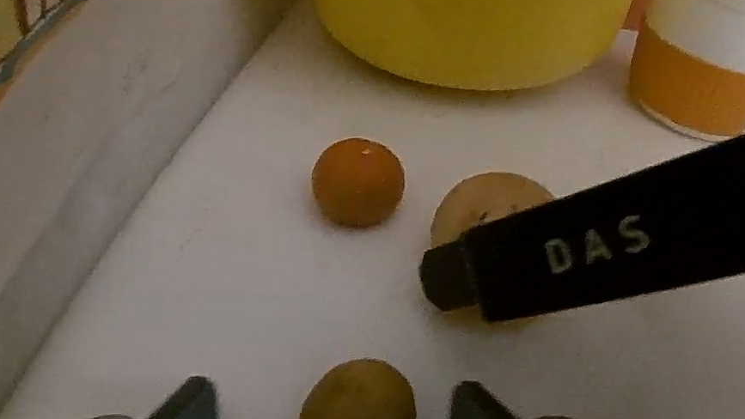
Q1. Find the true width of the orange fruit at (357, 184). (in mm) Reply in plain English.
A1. To grasp the orange fruit at (357, 184), the gripper must open about 33 millimeters.

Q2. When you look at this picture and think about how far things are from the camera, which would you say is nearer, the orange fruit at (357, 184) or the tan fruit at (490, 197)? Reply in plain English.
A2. Between the orange fruit at (357, 184) and the tan fruit at (490, 197), the one closer to the camera is the tan fruit.

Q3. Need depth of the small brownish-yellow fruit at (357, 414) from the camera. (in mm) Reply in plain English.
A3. Seen from the camera, the small brownish-yellow fruit at (357, 414) lies at a depth of 145 millimeters.

